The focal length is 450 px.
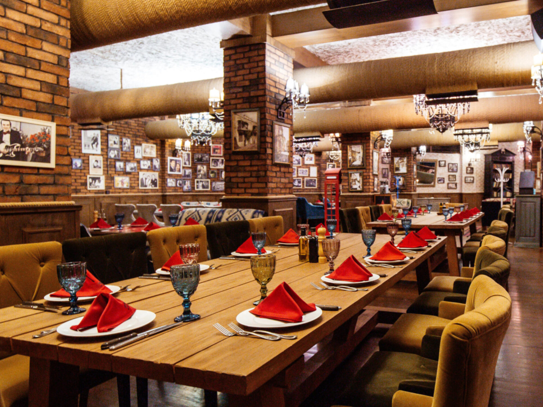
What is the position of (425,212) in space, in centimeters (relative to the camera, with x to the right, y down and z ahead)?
(275, 16, 799)

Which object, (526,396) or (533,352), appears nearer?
(526,396)

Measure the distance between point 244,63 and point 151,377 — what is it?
4945 millimetres

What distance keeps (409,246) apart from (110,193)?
30.9 ft

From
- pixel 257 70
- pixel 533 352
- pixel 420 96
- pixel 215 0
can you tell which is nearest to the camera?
pixel 533 352

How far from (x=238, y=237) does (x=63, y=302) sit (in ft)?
6.18

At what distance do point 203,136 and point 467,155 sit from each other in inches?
470

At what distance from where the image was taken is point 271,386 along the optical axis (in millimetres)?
1178

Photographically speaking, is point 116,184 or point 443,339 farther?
point 116,184

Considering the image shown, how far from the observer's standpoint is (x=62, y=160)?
3501 mm

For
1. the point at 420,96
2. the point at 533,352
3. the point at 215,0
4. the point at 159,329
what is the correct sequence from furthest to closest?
1. the point at 420,96
2. the point at 215,0
3. the point at 533,352
4. the point at 159,329

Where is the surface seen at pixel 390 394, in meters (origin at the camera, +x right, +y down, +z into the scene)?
(0.39, 0.62, 1.47)

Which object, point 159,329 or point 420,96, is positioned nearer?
point 159,329

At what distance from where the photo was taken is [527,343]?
3198 mm

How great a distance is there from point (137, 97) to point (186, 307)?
7.30m

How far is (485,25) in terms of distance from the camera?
6176 mm

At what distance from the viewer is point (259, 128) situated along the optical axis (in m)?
5.42

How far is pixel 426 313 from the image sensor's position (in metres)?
2.47

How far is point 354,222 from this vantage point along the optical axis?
233 inches

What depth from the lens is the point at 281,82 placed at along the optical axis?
5.77 m

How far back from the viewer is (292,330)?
4.18 feet

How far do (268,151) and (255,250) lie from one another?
2867mm

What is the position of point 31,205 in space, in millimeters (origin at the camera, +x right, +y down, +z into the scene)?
(-1718, 13, 3192)
